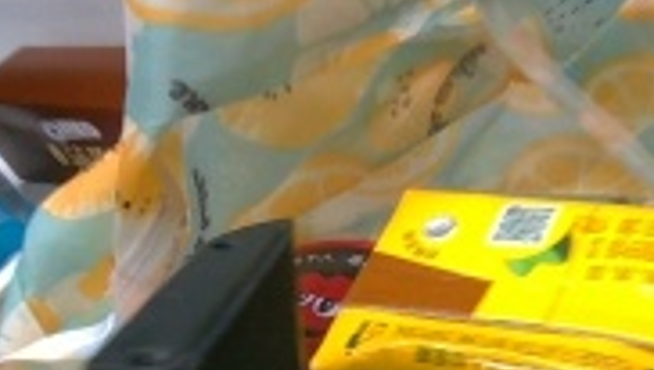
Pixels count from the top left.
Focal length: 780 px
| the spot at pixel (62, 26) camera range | 435 millimeters |
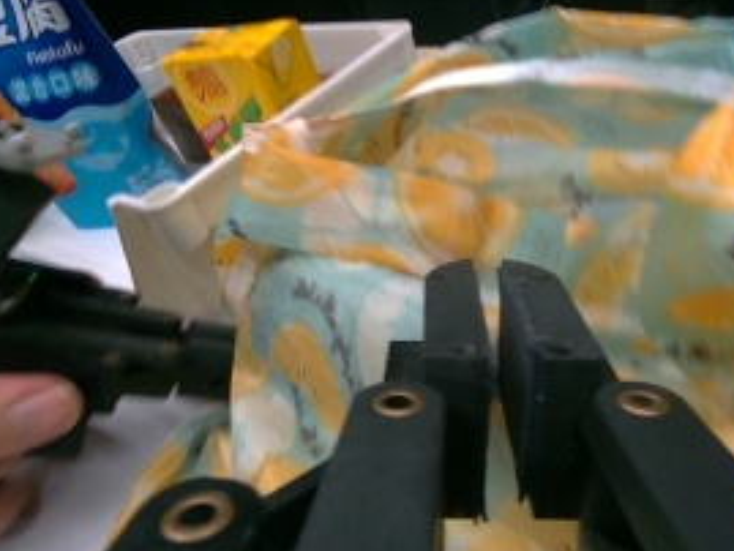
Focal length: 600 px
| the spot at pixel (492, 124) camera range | 181 millimeters |
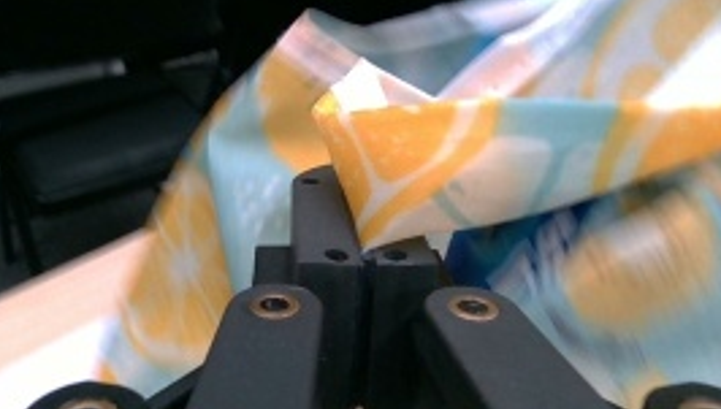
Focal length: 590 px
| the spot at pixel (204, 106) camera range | 1202 millimeters |
